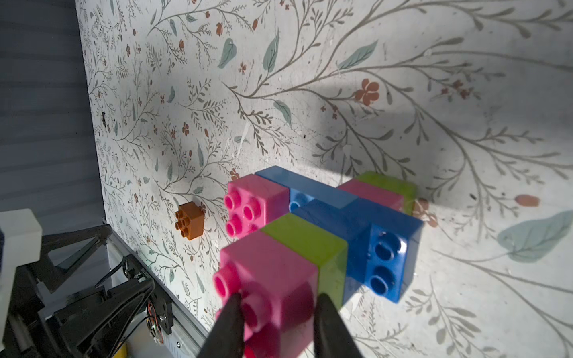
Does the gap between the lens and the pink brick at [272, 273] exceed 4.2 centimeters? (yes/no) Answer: Yes
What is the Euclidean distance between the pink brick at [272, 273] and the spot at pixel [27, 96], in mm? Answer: approx 756 millimeters
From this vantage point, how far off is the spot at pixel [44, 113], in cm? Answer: Estimated at 59 centimeters.
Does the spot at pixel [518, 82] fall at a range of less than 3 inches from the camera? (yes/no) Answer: No
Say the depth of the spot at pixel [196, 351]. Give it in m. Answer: That's 0.44 meters.
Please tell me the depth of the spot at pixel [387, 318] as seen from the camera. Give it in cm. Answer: Approximately 20 centimeters.
